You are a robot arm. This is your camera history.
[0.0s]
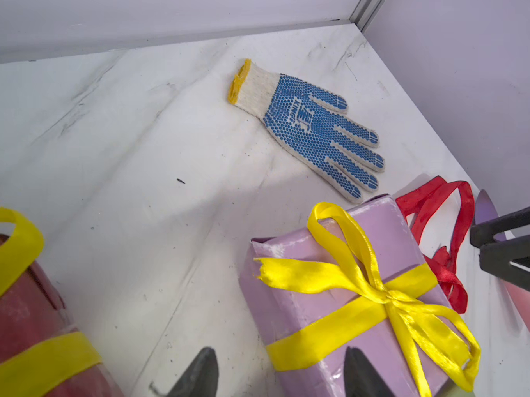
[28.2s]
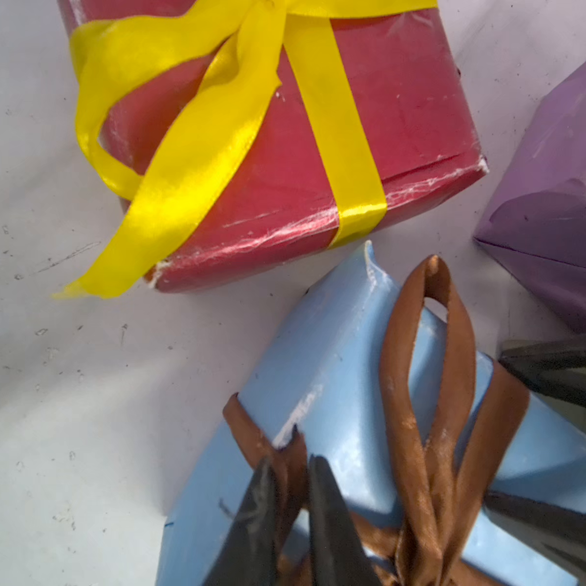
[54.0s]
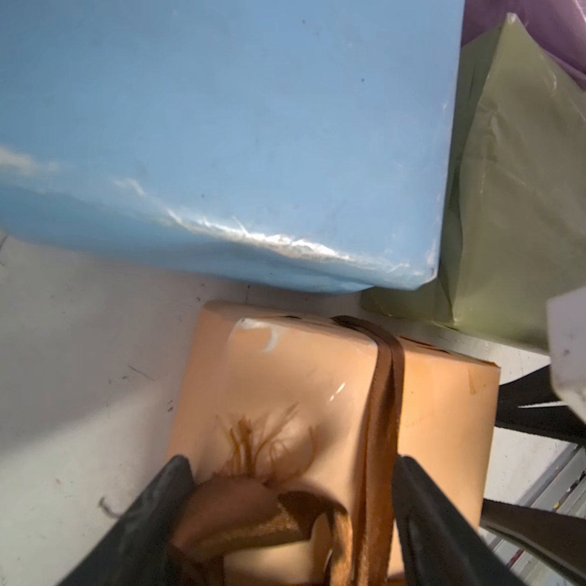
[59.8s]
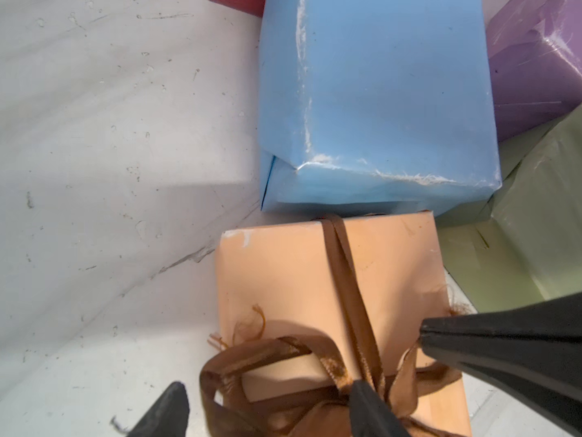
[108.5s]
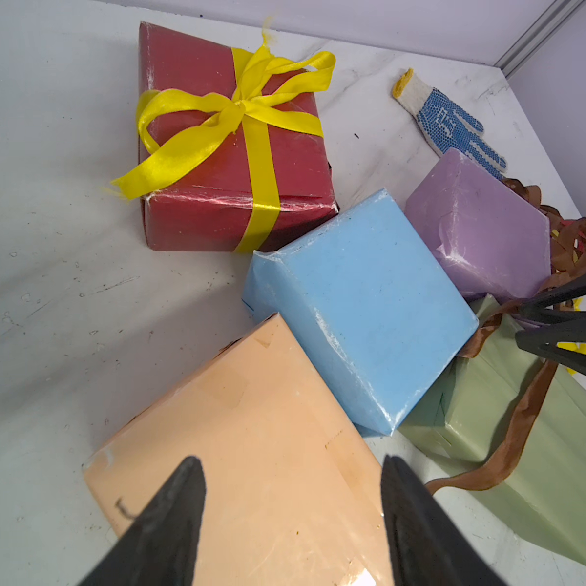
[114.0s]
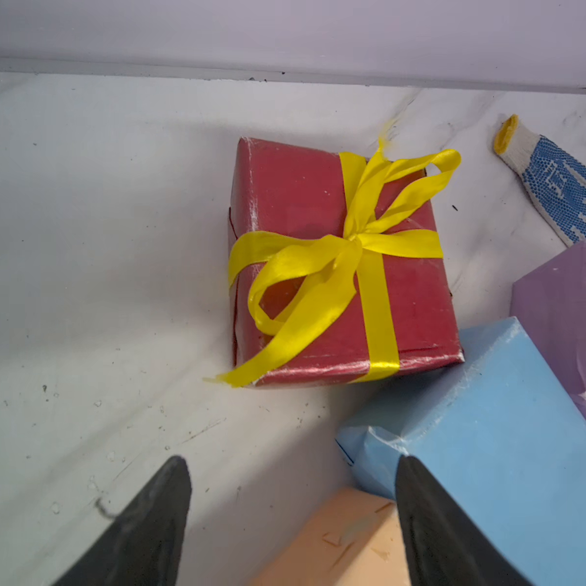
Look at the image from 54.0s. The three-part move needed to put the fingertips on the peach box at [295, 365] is 0.1 centimetres left, 3.0 centimetres up and 0.9 centimetres forward.
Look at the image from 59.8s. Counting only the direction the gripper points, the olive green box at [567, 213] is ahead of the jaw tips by 11.4 centimetres.
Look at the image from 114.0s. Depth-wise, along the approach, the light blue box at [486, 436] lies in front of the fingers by 6.9 centimetres.
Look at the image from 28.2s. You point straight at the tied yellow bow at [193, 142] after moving 2.7 centimetres left and 8.1 centimetres up.
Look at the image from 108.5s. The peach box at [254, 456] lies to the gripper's left.
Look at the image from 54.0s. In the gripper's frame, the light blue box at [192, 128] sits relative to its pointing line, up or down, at 8.5 centimetres up.
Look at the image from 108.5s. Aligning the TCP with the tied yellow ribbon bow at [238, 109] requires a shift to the left.
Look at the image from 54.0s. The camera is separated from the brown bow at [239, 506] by 7.6 centimetres.
